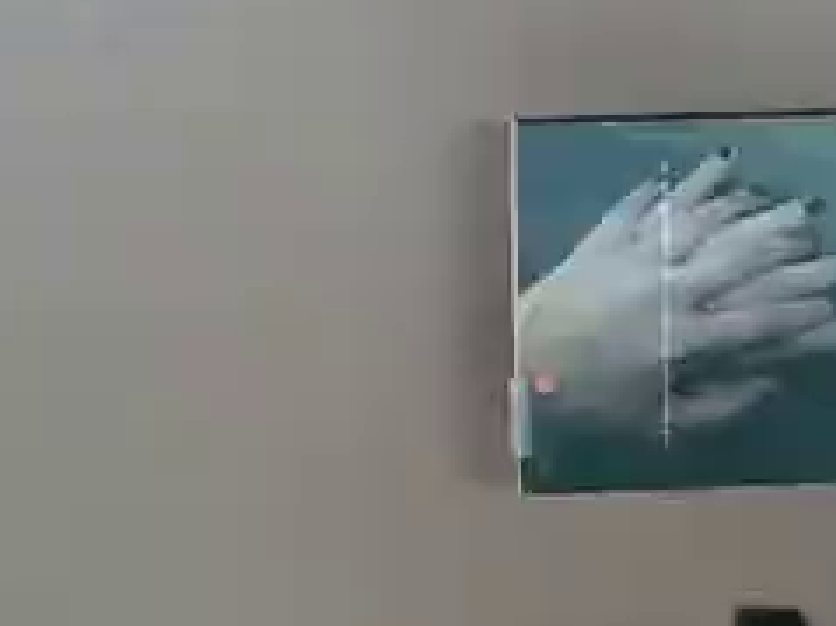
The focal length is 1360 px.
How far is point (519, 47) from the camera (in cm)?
60.7
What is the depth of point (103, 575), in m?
0.637
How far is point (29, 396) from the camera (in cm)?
62.8
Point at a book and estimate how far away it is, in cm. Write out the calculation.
Position in the image: (750, 292)
Endpoints: (750, 117), (750, 484)
Span in the image = 484 − 117 = 367 px
Physical span ≈ 16.2 cm
Distance = focal length × physical span / span in the image = 1360 × 16.2 / 367 = 60.0 cm
